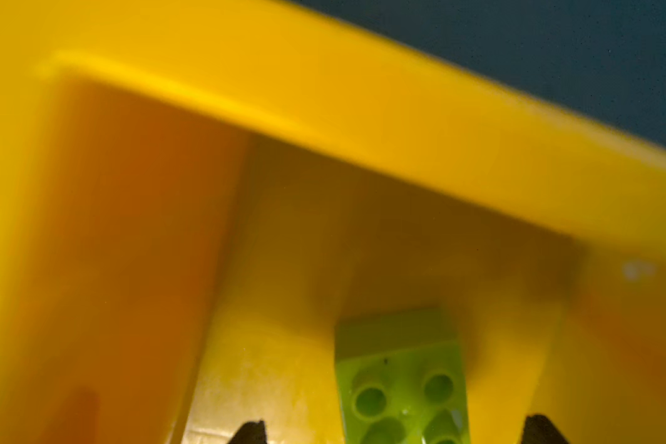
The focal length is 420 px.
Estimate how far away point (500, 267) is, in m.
0.120
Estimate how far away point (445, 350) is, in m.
0.100
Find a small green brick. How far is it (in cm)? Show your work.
Pixel: (399, 364)
Opposite edges: (340, 403), (464, 387)
Size in the image = sqrt((464 - 340)^2 + (403 - 387)^2) = 125 px
Real size ≈ 3.0 cm
Distance from the camera = focal length * real size / size in the image = 420 * 3.0 / 125 = 10.1 cm
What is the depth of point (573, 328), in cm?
11.9
